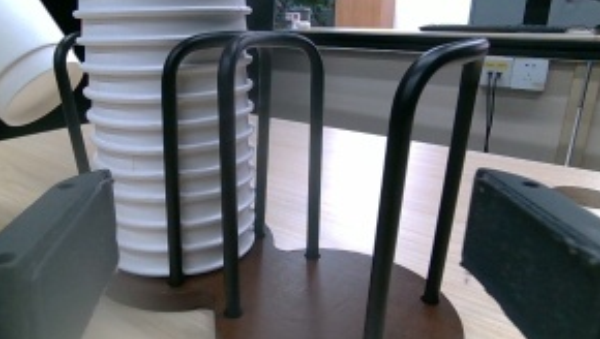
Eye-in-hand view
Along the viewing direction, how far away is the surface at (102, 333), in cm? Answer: Approximately 19.4 centimetres.
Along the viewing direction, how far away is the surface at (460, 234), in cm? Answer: Approximately 30.7 centimetres.
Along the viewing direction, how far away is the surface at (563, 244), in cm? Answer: Approximately 7.6 centimetres.
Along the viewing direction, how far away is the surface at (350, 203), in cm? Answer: Approximately 35.6 centimetres.
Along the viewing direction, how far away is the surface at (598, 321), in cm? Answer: Approximately 7.0 centimetres.
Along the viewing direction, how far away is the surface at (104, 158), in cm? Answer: Approximately 20.8 centimetres.
